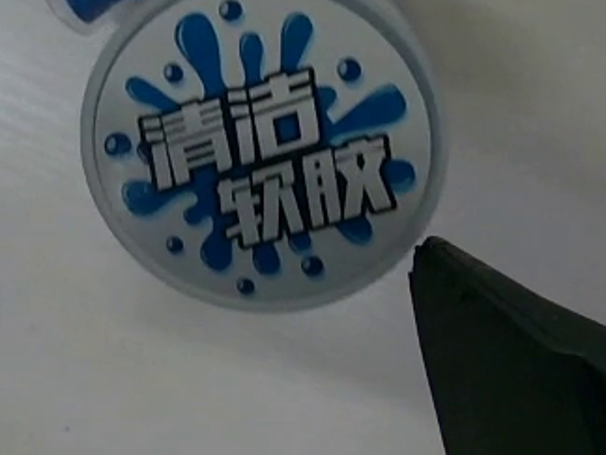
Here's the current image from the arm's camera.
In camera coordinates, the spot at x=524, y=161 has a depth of 20 cm.
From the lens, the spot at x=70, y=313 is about 23 cm away.
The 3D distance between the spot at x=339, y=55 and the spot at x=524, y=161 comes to 10 cm.
